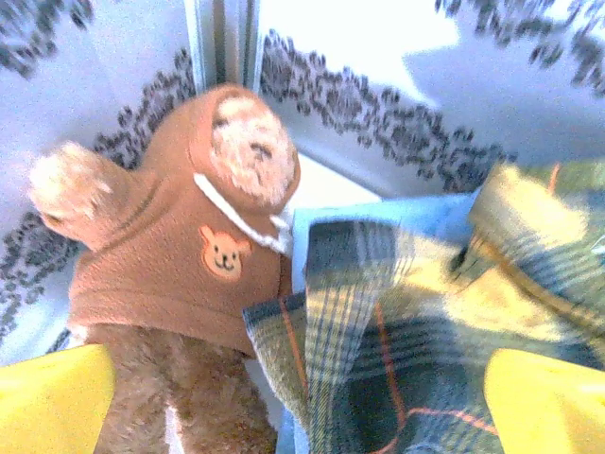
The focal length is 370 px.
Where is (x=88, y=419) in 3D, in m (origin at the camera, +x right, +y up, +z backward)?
(-0.048, -0.044, -0.085)

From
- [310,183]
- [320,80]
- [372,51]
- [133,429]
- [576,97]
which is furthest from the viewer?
[310,183]

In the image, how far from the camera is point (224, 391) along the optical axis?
0.214m

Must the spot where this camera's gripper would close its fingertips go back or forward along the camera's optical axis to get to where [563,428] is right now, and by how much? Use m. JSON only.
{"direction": "back", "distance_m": 0.026}

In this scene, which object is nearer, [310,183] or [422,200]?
[422,200]

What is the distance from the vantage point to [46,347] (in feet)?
0.902

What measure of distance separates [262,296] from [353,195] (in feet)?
0.521

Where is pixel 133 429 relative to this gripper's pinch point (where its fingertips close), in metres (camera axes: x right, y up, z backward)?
(-0.078, -0.060, -0.081)

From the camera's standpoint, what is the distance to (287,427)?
203 mm

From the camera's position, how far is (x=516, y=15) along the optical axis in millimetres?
187

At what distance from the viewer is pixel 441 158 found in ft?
0.961

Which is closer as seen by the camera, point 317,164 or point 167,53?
point 167,53

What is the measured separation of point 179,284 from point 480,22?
0.218 metres

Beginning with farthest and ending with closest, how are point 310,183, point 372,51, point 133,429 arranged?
1. point 310,183
2. point 372,51
3. point 133,429

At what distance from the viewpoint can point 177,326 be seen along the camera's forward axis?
19.8 cm

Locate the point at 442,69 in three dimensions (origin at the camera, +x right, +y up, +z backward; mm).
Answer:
(92, 100, -230)

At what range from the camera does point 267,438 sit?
0.209 metres

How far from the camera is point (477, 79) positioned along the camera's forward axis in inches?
8.86

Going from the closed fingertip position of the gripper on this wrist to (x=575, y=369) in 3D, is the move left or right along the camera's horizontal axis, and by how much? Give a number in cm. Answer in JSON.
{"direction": "right", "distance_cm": 5.8}

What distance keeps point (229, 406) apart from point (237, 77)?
0.776 ft

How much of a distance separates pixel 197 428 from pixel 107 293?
8.7cm

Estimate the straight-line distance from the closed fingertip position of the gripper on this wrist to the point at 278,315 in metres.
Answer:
0.061

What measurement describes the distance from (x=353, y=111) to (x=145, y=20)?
16.0cm

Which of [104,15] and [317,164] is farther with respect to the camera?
[317,164]

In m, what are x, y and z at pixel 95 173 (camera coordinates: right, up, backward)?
(-0.101, 0.028, -0.186)

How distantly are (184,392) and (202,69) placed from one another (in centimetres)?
22.2

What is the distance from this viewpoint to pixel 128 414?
17.7cm
